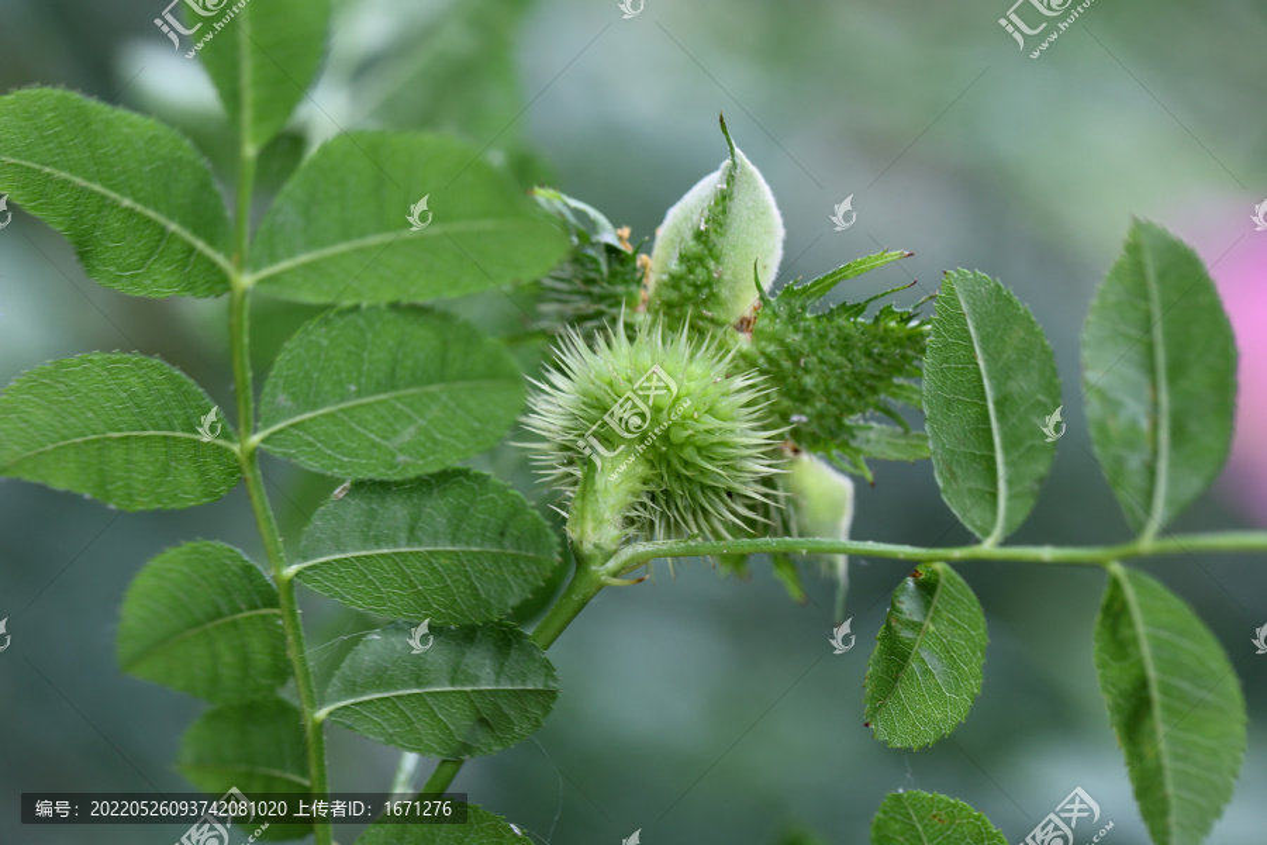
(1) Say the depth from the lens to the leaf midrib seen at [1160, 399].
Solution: about 8.8 cm
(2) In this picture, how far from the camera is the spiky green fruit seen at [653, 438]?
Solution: about 10.2 cm
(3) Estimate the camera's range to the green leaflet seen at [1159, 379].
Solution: about 8.8 cm
